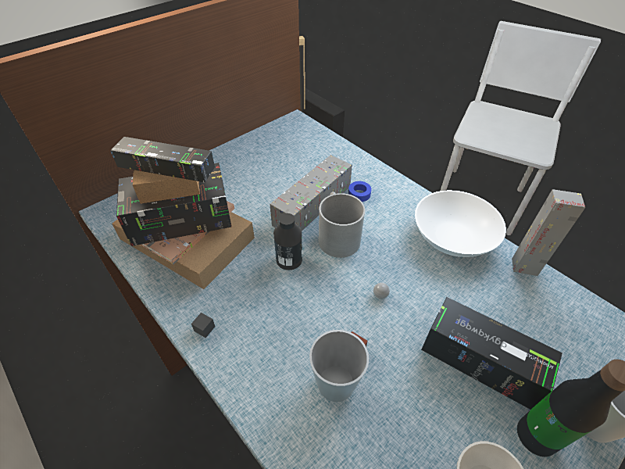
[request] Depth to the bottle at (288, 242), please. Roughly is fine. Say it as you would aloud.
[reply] Seventy-seven centimetres
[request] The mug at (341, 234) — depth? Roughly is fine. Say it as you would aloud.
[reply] Eighty-one centimetres
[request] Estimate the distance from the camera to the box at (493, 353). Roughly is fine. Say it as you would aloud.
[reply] Sixty-three centimetres
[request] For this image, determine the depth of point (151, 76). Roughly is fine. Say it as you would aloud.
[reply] Eighty-eight centimetres
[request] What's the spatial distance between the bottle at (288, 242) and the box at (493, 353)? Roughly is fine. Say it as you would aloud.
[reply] Thirty-nine centimetres
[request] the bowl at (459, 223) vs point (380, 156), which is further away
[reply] Point (380, 156)
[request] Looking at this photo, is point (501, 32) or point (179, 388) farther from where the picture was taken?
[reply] Point (501, 32)
